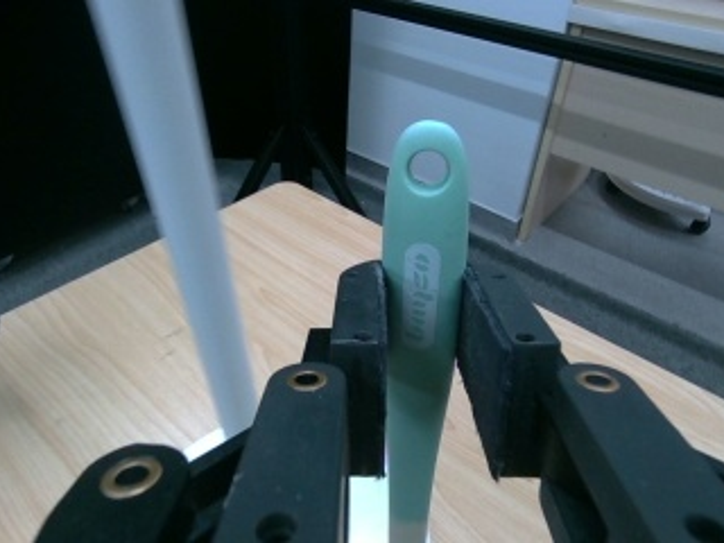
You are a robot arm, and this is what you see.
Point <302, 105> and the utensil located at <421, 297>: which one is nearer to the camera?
It looks like the utensil located at <421, 297> is nearer.
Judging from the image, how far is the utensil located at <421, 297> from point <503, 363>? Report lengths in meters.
My estimate is 0.03 m.
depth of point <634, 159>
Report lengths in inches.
Estimated at 50 in.
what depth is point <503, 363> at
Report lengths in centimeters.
Roughly 7 cm from the viewpoint.
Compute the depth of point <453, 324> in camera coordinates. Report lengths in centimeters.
Depth: 11 cm.
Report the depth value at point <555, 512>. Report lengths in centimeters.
Depth: 7 cm.
